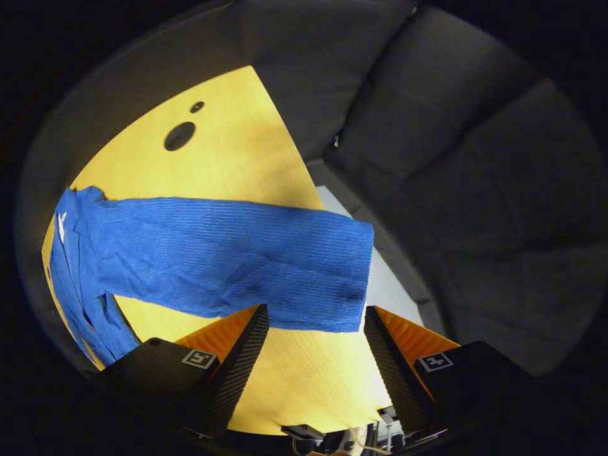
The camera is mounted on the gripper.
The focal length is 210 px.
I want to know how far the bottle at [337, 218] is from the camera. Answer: I don't see any bottle in this image.
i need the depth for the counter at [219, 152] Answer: Roughly 0.218 m from the viewpoint.
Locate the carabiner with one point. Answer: I'd need a view that shows the carabiner, and this one doesn't.
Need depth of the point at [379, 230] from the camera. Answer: Roughly 0.814 m from the viewpoint.
